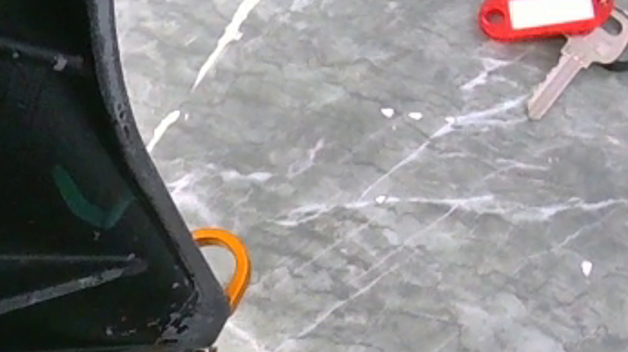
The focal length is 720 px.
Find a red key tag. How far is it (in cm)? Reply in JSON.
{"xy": [556, 8], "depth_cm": 27.1}
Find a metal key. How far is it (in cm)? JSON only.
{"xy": [605, 44], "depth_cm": 27.1}
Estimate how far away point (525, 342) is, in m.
0.26
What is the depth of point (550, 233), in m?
0.26
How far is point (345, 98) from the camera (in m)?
0.28
